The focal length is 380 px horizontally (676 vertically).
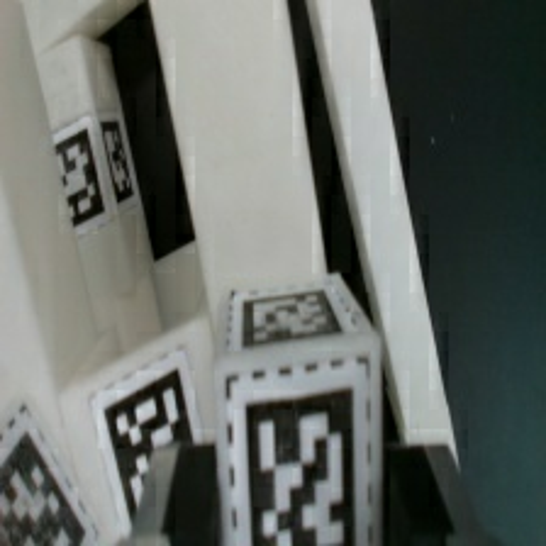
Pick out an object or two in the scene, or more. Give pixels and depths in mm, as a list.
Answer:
- narrow tagged white chair block [293, 403]: 70 mm

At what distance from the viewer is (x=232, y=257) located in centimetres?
10.5

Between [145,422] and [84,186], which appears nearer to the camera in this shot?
[145,422]

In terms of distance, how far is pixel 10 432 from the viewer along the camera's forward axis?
0.098 meters

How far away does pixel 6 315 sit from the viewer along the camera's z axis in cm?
10.2

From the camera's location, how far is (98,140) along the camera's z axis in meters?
0.169

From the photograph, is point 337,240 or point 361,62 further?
point 337,240

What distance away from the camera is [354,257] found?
0.212 metres

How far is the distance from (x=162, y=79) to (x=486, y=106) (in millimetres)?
167

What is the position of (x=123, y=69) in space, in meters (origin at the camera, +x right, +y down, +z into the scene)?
(-0.078, -0.057, 0.197)

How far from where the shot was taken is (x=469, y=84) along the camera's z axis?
199mm

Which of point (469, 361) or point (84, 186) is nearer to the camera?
point (84, 186)

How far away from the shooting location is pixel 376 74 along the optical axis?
0.534 ft

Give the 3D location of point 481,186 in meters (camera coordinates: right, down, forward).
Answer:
(0.109, -0.025, 0.205)

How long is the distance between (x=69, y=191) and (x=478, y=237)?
204mm

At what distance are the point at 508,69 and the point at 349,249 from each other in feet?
0.311

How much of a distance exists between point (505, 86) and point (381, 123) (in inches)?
3.24

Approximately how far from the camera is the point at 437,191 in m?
0.205
